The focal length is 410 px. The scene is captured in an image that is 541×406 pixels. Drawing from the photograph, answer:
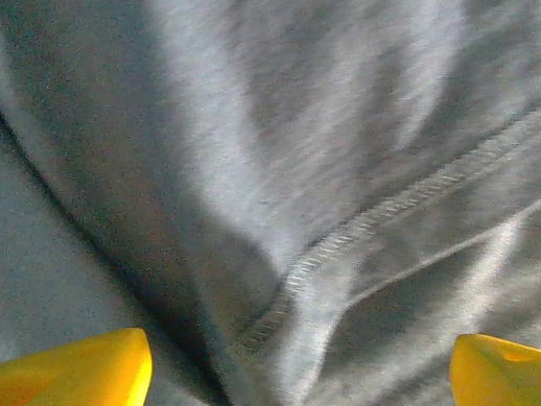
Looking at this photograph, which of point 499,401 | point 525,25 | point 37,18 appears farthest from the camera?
point 37,18

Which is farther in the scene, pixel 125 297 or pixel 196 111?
pixel 125 297

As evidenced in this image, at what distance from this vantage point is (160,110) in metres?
0.108

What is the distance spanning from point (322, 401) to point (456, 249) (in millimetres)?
63

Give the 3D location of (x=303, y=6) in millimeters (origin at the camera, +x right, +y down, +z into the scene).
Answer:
(8, -49, 100)

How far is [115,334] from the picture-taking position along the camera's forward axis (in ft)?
0.285

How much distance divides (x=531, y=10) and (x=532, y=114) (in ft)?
0.079

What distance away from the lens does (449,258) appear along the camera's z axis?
0.108 m

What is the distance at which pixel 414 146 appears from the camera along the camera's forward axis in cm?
10.4

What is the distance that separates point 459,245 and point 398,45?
0.180ft

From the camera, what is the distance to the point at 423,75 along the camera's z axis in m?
0.100

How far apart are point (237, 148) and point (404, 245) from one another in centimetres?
5.2

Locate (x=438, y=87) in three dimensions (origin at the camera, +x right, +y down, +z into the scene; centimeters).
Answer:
(4.2, -2.9, 10.0)

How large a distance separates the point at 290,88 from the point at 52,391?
82 millimetres

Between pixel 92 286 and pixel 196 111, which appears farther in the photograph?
pixel 92 286

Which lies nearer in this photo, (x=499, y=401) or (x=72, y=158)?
(x=499, y=401)

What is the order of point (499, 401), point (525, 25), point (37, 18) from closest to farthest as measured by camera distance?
1. point (499, 401)
2. point (525, 25)
3. point (37, 18)

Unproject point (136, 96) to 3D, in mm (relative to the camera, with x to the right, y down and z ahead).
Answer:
(-35, -28, 109)

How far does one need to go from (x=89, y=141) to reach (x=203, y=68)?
0.140 ft

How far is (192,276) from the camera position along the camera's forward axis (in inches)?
4.78

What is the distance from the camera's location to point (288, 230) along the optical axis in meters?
0.115

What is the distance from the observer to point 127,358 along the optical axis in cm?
8.5

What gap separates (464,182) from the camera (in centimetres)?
10.3
